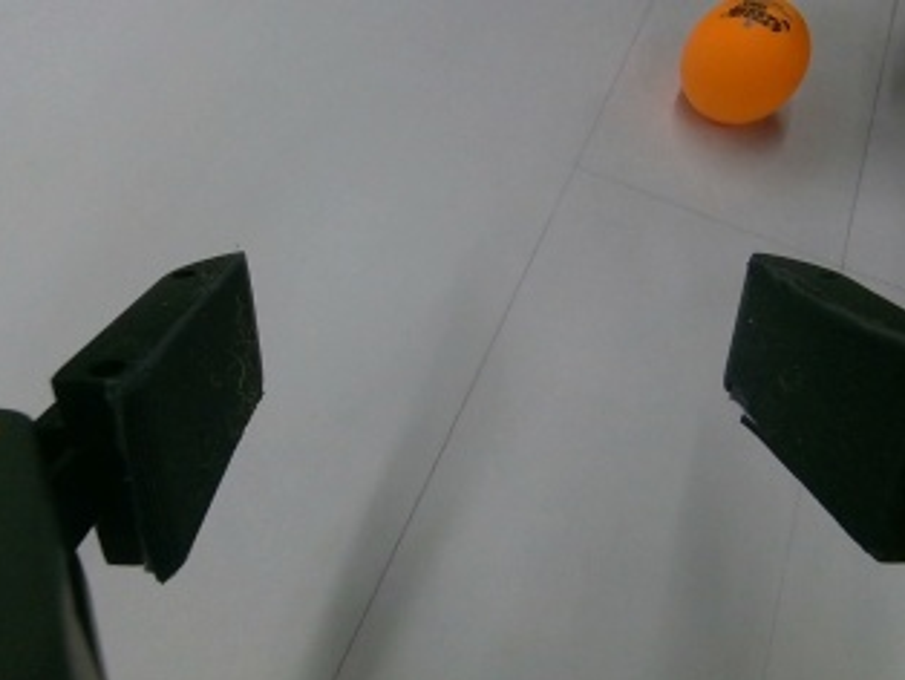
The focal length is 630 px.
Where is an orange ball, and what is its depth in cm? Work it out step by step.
Pixel: (745, 59)
Edges: (684, 61), (808, 61)
Span in the image = 808 − 684 = 124 px
Actual span ≈ 3.8 cm
Depth = focal length × actual span ÷ span in the image = 630 × 3.8 ÷ 124 = 19.3 cm
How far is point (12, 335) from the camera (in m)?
0.17
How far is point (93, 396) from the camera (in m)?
0.06
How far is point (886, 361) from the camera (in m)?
0.07
